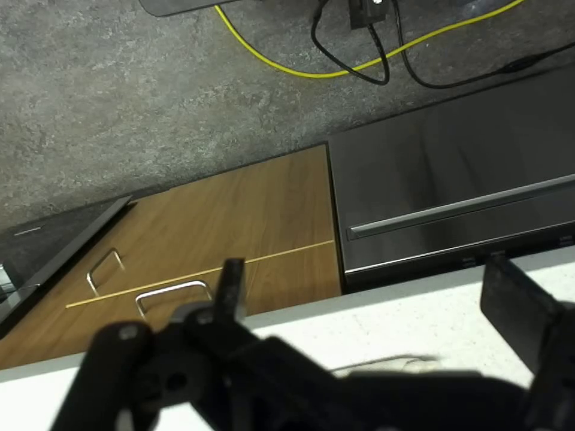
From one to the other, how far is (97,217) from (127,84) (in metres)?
0.411

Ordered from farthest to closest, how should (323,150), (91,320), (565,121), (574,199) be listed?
(323,150) > (565,121) > (91,320) > (574,199)

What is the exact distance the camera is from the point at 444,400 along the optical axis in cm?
8.9

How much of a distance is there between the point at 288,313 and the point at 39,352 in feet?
1.260

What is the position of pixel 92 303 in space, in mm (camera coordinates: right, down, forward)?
(-316, 143, 705)

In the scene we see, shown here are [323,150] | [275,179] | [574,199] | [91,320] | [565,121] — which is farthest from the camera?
[323,150]

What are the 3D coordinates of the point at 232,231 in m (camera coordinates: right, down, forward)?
(-0.103, 0.031, 0.809)

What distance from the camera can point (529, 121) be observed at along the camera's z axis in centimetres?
79.7

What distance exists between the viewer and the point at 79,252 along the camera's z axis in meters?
0.933

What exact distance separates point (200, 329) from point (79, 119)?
1401 mm

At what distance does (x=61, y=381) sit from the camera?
1.698 feet

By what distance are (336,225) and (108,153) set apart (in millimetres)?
937

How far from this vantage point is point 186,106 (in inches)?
50.69

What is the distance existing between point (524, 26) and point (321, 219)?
832mm

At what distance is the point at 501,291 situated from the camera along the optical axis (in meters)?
0.148

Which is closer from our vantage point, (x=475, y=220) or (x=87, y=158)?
(x=475, y=220)

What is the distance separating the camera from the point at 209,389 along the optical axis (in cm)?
11.7

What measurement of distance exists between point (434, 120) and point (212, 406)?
98.9cm

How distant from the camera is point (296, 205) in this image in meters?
0.837

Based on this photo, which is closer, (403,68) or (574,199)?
(574,199)

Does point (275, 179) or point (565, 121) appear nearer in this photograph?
point (565, 121)

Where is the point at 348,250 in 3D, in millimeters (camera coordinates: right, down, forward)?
(77, 44, 555)

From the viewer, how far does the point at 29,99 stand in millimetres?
1316
